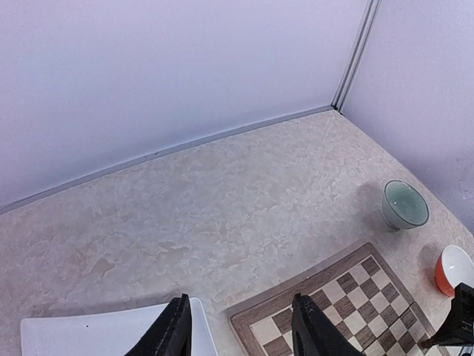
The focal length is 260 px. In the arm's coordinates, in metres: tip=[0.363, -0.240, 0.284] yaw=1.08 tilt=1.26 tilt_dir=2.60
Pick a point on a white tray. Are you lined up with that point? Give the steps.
White tray: at (109, 334)
Where the gripper would land if lowered vertically: below the picture
Gap right in the picture: about -0.142 m
Gap up in the picture: about 0.026 m
Picture right, in the arm's axes = (cos(yaw), sin(yaw)) = (cos(1.08), sin(1.08)) = (0.471, 0.882)
Picture up, in the arm's axes = (-sin(yaw), cos(yaw)) = (-0.882, 0.471)
Move = gap right * picture right + gap up * picture up = -0.142 * (0.471, 0.882) + 0.026 * (-0.882, 0.471) = (-0.090, -0.113) m
Goal = tip + move = (0.363, -0.240) + (-0.090, -0.113) = (0.273, -0.353) m
Length of the move = sqrt((-0.090)^2 + (-0.113)^2) = 0.144 m
Lined up (within 0.02 m)? 0.144 >= 0.02, so no
